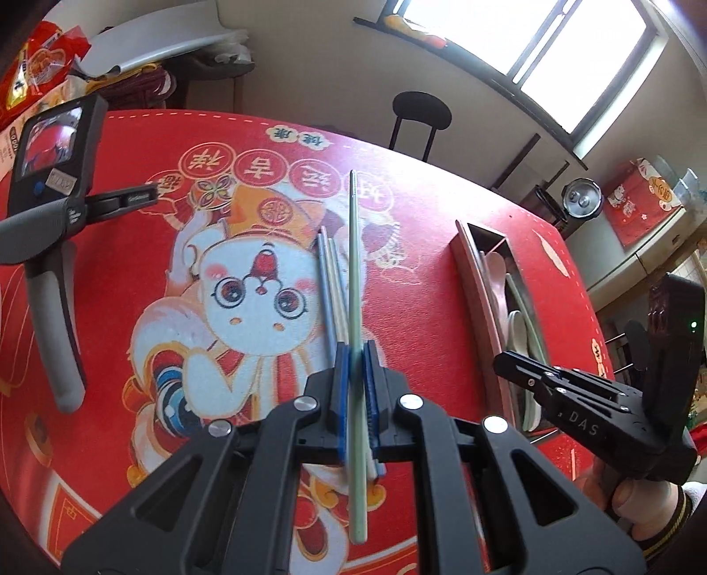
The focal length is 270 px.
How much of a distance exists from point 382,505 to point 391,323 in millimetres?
169

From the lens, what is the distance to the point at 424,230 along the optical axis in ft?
1.166

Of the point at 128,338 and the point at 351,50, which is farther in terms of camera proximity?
the point at 351,50

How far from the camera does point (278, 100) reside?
0.911 meters

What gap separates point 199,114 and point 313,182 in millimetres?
258

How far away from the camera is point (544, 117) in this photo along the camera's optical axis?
106.3cm

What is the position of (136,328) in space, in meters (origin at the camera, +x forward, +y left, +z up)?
(0.168, 0.177, -0.036)

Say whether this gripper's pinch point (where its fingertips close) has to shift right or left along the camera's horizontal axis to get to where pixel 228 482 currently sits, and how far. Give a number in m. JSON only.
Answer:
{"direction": "left", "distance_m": 0.034}

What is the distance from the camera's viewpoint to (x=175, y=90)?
53.8cm

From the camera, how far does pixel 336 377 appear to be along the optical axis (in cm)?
9.5

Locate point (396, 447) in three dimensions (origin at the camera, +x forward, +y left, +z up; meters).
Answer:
(0.068, -0.012, -0.047)

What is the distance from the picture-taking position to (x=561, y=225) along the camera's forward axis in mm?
1090

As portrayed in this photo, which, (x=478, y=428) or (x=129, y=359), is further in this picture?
(x=129, y=359)

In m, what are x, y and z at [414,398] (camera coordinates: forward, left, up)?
(0.081, -0.020, -0.037)

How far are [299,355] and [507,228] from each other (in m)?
0.462

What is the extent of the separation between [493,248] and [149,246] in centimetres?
44.3

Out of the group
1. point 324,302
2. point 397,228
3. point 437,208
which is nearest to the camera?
point 324,302

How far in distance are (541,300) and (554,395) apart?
0.352 meters

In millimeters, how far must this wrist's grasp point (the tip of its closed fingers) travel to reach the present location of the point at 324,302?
117

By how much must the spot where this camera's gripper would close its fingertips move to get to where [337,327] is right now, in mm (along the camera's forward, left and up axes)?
(102, 13, -3)

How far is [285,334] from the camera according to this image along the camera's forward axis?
0.217 meters

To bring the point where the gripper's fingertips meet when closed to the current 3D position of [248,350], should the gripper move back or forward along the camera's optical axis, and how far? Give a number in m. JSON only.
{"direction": "forward", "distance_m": 0.068}

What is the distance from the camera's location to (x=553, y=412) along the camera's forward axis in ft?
0.349

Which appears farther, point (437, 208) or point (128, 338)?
point (437, 208)

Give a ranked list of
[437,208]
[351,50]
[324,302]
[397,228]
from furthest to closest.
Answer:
1. [351,50]
2. [437,208]
3. [397,228]
4. [324,302]

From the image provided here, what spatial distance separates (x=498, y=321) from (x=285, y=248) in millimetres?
232

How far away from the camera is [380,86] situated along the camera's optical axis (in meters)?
0.903
